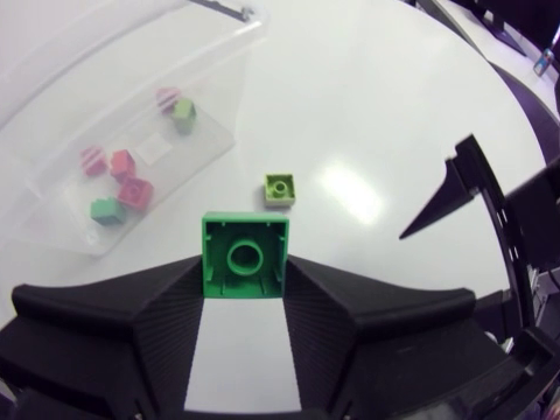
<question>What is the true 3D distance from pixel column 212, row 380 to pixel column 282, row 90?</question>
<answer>Approximately 38.6 cm.</answer>
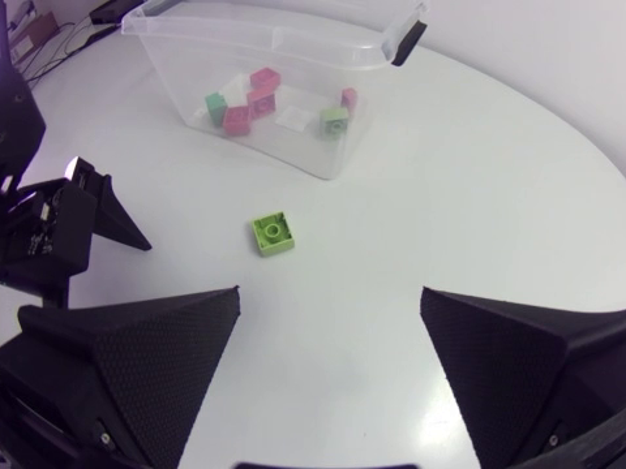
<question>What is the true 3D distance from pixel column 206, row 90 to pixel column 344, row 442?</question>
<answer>Approximately 35.7 cm.</answer>
